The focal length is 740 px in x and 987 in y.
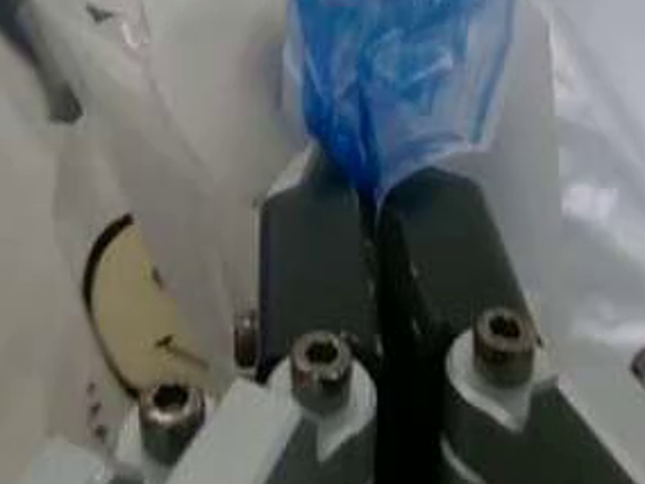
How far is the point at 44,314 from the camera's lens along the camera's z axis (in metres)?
0.502

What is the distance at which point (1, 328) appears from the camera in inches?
20.61

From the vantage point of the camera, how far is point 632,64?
1.087 feet

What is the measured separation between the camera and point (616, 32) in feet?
1.094

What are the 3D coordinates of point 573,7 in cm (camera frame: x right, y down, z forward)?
(11.5, -8.1, 34.1)

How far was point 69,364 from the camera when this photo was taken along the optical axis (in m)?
0.493

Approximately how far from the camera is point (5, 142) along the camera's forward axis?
516 millimetres

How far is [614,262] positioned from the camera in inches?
12.24

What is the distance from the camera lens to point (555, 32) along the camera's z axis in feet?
1.106

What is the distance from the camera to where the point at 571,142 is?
1.065 feet
